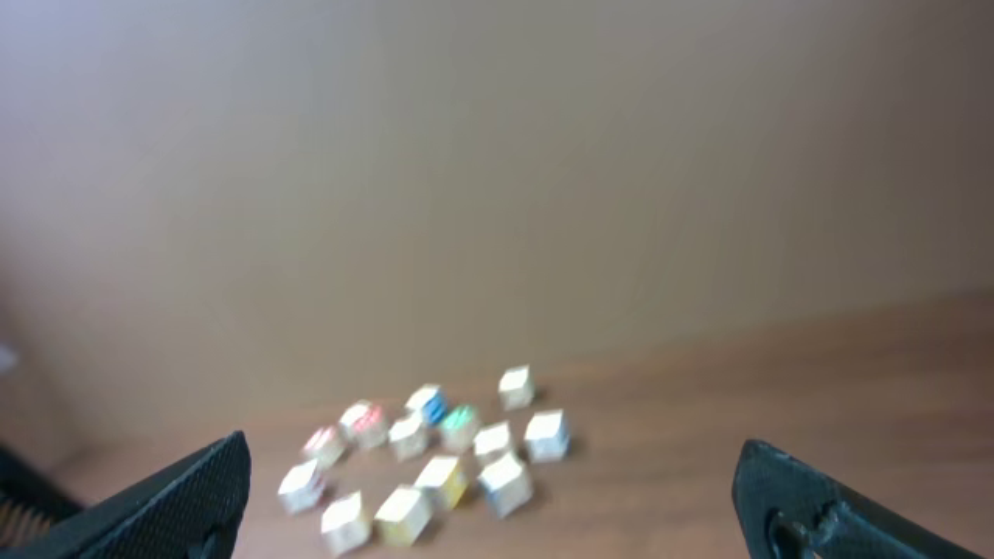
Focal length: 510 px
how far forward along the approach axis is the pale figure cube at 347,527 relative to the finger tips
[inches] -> around 9.1 in
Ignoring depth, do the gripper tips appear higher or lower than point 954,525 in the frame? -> higher
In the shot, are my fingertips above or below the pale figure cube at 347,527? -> above
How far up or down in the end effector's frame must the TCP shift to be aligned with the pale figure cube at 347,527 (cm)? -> 30.4 cm down
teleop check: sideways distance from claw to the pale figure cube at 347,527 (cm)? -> 12.7 cm left
